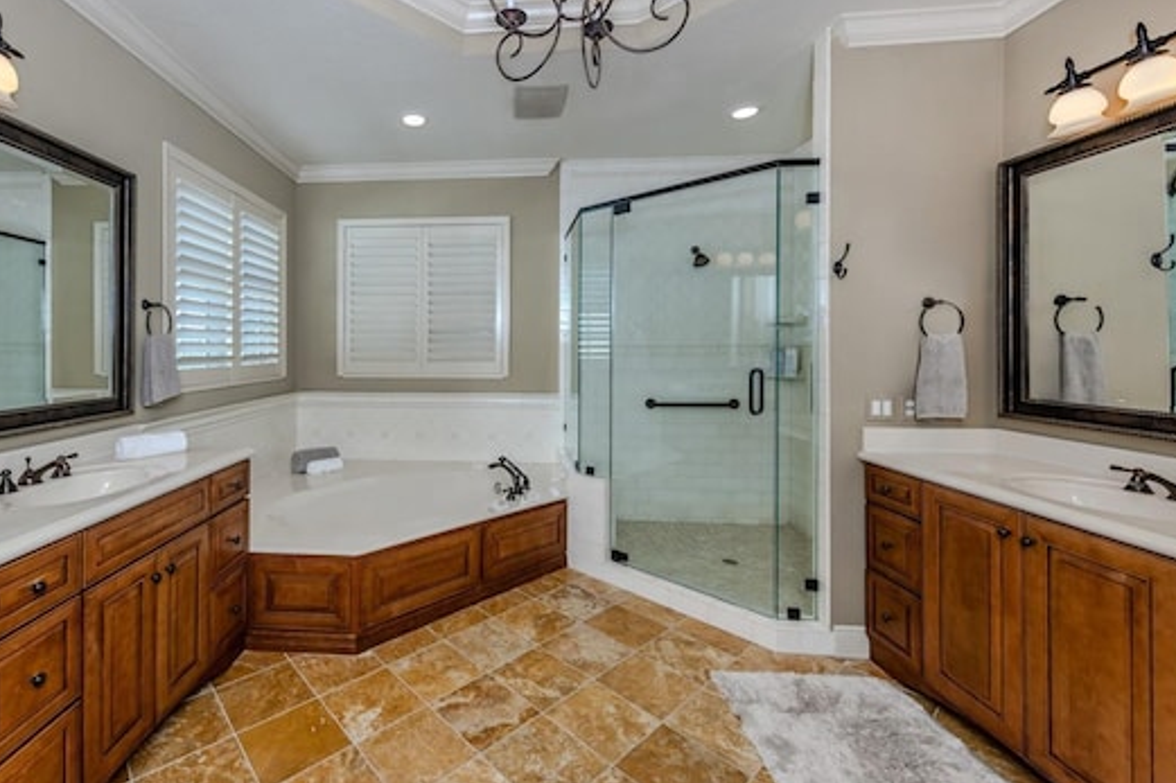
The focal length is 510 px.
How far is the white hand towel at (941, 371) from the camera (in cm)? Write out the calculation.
Edge pixels: (941, 333), (941, 420)
True size ≈ 35.1 cm
Size in the image = 420 − 333 = 87 px
Distance = focal length × true size ÷ size in the image = 510 × 35.1 ÷ 87 = 205.8 cm
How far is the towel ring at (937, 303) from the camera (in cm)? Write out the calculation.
Edge pixels: (918, 318), (966, 318)
True size ≈ 20.2 cm
Size in the image = 966 − 918 = 48 px
Distance = focal length × true size ÷ size in the image = 510 × 20.2 ÷ 48 = 214.6 cm
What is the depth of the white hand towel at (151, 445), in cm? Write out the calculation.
Edge pixels: (114, 449), (187, 439)
True size ≈ 29.8 cm
Size in the image = √((187 − 114)² + (449 − 439)²) = 74 px
Distance = focal length × true size ÷ size in the image = 510 × 29.8 ÷ 74 = 205.4 cm
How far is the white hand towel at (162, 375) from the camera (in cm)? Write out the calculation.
Edge pixels: (160, 333), (160, 405)
True size ≈ 32.0 cm
Size in the image = 405 − 333 = 72 px
Distance = focal length × true size ÷ size in the image = 510 × 32.0 ÷ 72 = 226.7 cm
